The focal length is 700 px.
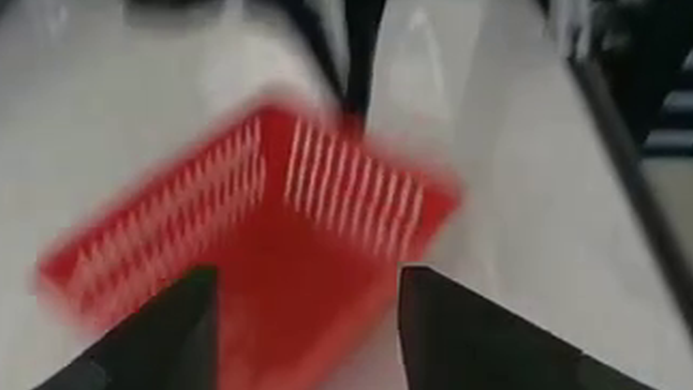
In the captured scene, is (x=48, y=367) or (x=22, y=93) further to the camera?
(x=22, y=93)

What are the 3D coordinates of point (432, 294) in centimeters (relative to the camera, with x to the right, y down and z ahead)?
(1.1, 1.3, 9.6)

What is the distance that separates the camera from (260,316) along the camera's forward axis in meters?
0.33

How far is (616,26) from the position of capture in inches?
23.28

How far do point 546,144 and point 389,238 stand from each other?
144 millimetres

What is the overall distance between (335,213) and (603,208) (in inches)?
6.06

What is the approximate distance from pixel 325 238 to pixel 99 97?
0.19 metres

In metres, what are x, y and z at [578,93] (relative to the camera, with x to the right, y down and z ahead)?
(0.150, -0.068, 0.481)

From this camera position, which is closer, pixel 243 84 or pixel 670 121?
pixel 243 84

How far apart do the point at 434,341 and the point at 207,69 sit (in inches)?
16.24

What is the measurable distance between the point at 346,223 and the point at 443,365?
0.888ft

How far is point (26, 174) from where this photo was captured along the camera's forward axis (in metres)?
0.39

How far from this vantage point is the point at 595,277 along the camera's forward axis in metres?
0.37

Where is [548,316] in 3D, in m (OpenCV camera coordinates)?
(0.095, 0.058, 0.351)

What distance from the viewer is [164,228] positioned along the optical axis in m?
0.32

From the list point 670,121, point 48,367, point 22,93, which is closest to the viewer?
point 48,367

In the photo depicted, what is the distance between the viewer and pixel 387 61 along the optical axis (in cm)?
49.2

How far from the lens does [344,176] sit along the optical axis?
346 millimetres

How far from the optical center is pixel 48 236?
1.169 feet

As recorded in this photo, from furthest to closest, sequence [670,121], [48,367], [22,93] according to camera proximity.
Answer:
[670,121], [22,93], [48,367]

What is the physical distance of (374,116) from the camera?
0.45 meters

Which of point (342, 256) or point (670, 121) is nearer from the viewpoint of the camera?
point (342, 256)

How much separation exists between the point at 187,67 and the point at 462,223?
221mm
